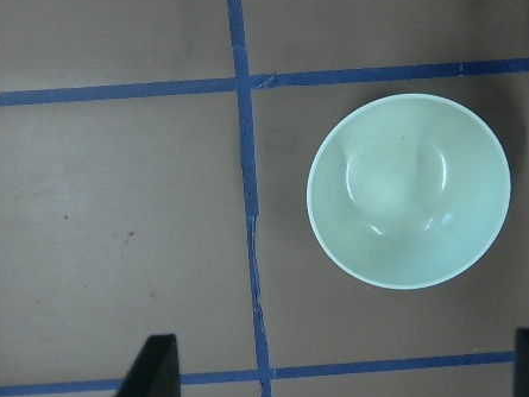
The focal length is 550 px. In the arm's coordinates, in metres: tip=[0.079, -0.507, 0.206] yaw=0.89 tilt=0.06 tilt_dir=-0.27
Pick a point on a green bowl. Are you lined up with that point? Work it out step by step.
Green bowl: pixel (409, 181)
Where the gripper would land: (313, 179)
Gap right in the image: about 0.073 m
Gap up in the image: about -0.013 m
Image right, in the arm's axes = (cos(yaw), sin(yaw)) = (cos(0.89), sin(0.89)) = (0.629, 0.777)
Image up, in the arm's axes = (-sin(yaw), cos(yaw)) = (-0.777, 0.629)
Move = gap right * image right + gap up * image up = 0.073 * (0.629, 0.777) + (-0.013) * (-0.777, 0.629) = (0.056, 0.049) m
Goal = tip + move = (0.079, -0.507) + (0.056, 0.049) = (0.135, -0.458) m
Distance to move = sqrt(0.056^2 + 0.049^2) = 0.074 m
Lined up (within 0.02 m)? 0.074 >= 0.02, so no
